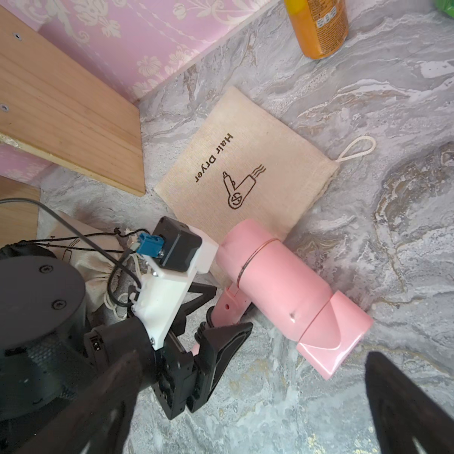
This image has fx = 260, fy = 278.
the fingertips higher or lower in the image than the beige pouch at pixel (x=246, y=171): Lower.
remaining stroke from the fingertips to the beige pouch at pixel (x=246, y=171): 30 centimetres.
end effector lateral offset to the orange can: 8 centimetres right.
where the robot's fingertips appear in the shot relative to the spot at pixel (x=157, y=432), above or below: Above.
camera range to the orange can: 30 centimetres.
